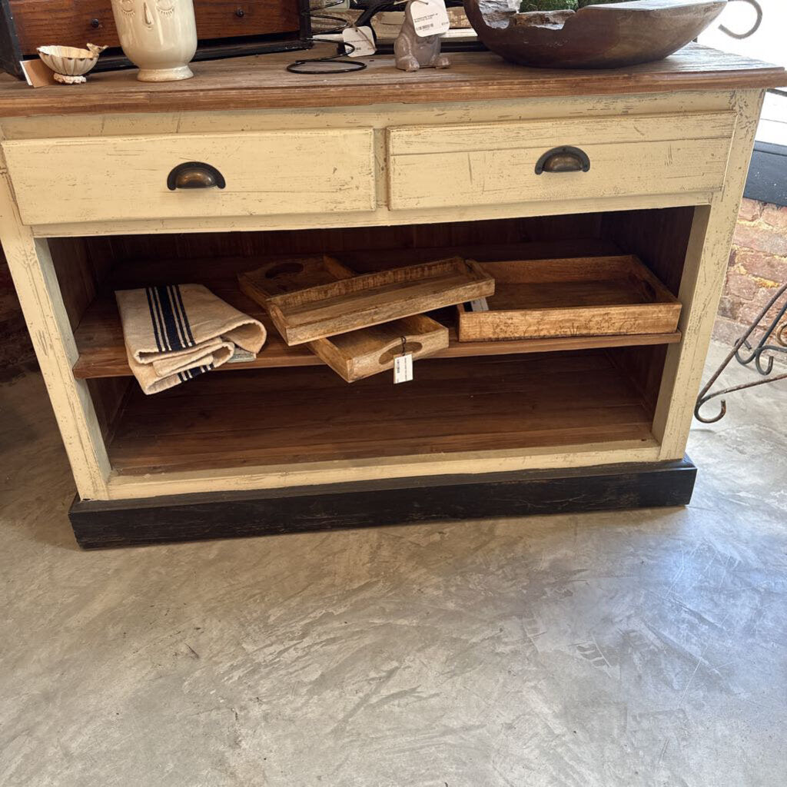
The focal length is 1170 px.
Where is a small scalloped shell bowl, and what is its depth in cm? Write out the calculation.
Position in the image: (70, 61)
Opposite edges: (44, 61), (97, 61)
Apparent size = 97 - 44 = 53 px
Real size ≈ 8.8 cm
Depth = focal length · real size / apparent size = 1170 · 8.8 / 53 = 194.3 cm
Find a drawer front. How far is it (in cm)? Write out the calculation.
Position in the image: (527, 142)
Opposite edges: (390, 168), (728, 150)
Apparent size = √((728 - 390)² + (168 - 150)²) = 338 px
Real size ≈ 57.7 cm
Depth = focal length · real size / apparent size = 1170 · 57.7 / 338 = 199.7 cm
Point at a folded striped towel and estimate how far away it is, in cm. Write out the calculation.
Position in the image: (181, 333)
Opposite edges: (123, 334), (264, 331)
Apparent size = √((264 - 123)² + (334 - 331)²) = 141 px
Real size ≈ 25.8 cm
Depth = focal length · real size / apparent size = 1170 · 25.8 / 141 = 214.1 cm
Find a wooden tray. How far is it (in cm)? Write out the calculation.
Position in the image: (376, 299)
Opposite edges: (272, 320), (489, 275)
Apparent size = √((489 - 272)² + (320 - 275)²) = 222 px
Real size ≈ 41.9 cm
Depth = focal length · real size / apparent size = 1170 · 41.9 / 222 = 220.8 cm
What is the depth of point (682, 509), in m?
2.38
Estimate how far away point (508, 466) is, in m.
2.31
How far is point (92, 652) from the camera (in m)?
2.08
